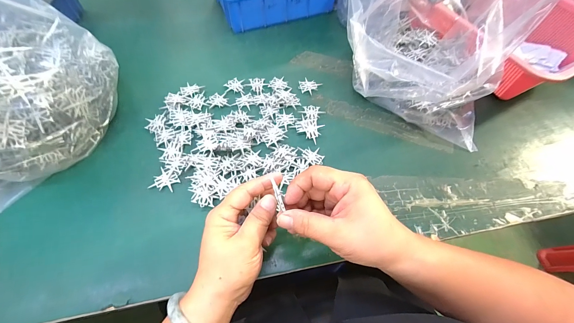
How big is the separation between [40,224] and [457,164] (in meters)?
0.563

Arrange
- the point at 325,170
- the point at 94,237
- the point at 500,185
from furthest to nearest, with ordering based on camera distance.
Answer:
1. the point at 500,185
2. the point at 94,237
3. the point at 325,170

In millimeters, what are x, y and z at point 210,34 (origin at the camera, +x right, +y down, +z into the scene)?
(-153, -256, 503)

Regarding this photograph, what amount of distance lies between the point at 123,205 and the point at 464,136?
1.619ft

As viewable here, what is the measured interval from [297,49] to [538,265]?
1.304 metres

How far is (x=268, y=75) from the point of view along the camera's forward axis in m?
0.439

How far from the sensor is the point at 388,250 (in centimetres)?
19.7

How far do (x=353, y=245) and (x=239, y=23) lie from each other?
457 millimetres

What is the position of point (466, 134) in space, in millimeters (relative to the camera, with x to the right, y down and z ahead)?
(273, -42, 380)

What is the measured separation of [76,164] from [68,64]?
0.131 meters

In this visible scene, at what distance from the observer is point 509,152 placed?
14.19 inches

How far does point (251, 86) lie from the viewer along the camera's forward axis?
16.66 inches

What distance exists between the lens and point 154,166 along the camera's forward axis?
348 millimetres

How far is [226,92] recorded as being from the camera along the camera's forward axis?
416mm

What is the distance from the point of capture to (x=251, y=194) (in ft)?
0.791

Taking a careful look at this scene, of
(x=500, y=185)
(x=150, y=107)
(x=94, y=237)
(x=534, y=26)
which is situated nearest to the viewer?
(x=534, y=26)

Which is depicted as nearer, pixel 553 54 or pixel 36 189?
pixel 36 189

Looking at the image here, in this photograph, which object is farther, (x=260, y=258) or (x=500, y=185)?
(x=500, y=185)

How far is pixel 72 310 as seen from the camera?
0.262 m

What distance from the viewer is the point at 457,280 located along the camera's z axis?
200 millimetres

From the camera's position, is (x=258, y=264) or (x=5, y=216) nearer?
(x=258, y=264)

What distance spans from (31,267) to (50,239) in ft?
0.105

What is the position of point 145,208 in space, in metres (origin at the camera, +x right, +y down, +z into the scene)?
(-0.182, 0.060, 0.322)
